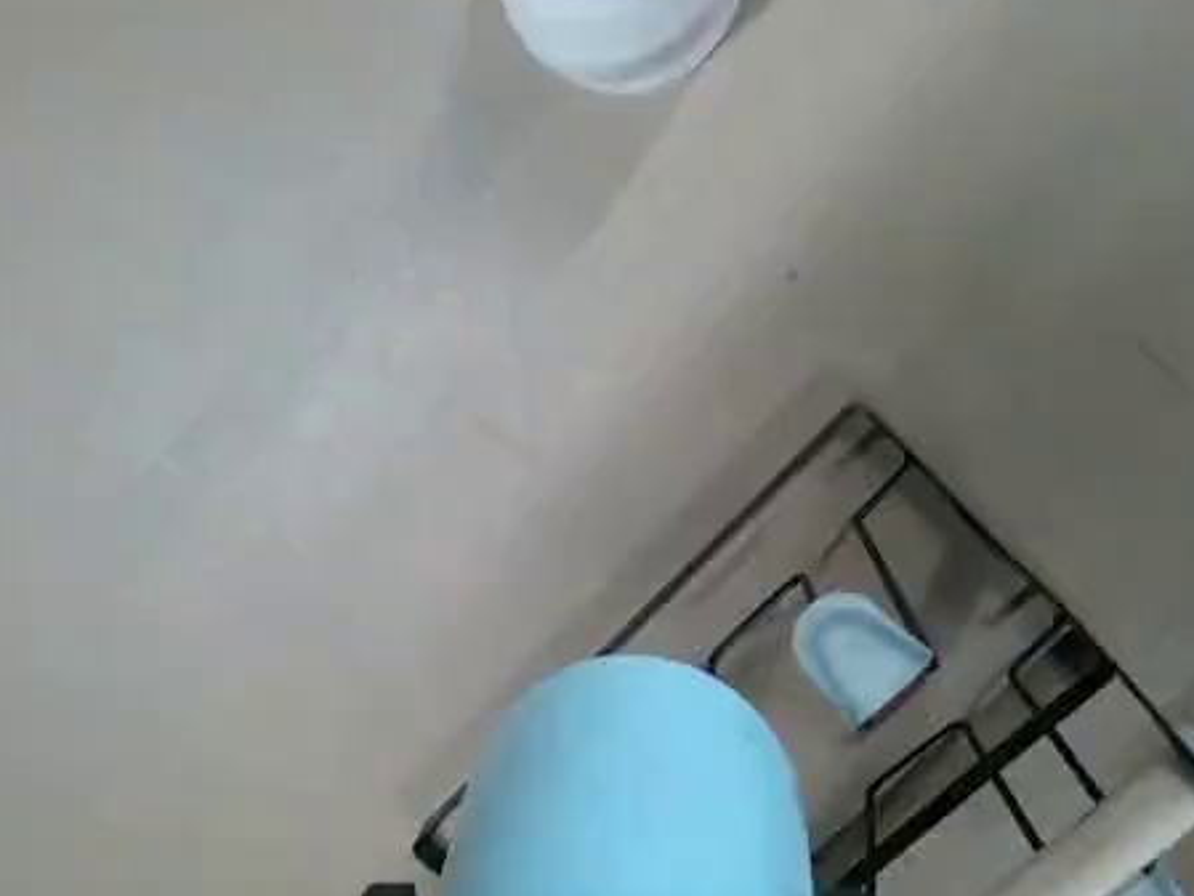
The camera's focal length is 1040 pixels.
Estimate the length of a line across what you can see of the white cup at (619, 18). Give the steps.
Real span: about 6.7 cm
Endpoints: (509, 18), (735, 18)
Apparent span = 735 - 509 = 226 px
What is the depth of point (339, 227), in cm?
32.8
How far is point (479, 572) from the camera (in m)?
0.360
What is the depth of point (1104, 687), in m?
0.372
